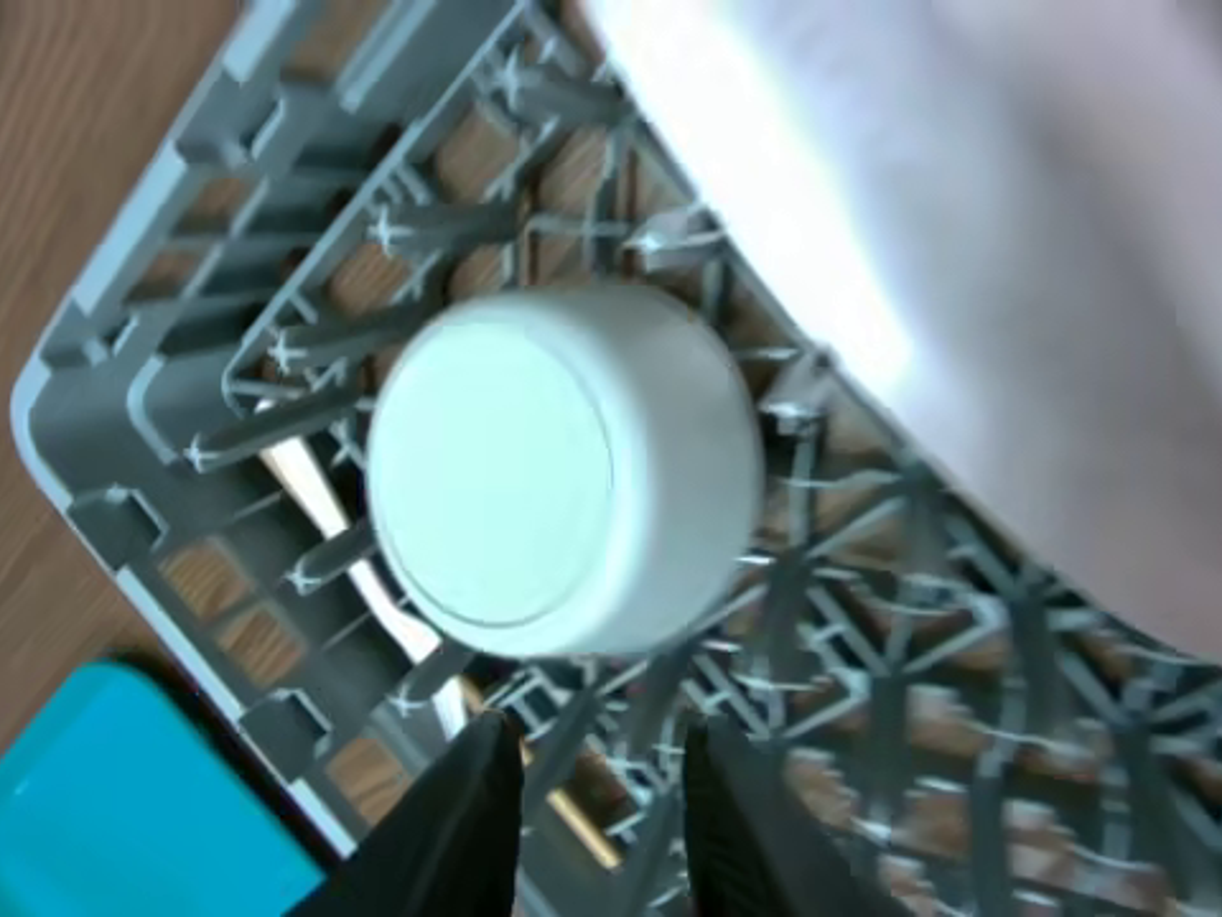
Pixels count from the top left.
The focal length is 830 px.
Quick check: width of the small white bowl @ (568, 462)? Measure in m. Answer in JSON. Answer: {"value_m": 0.120}
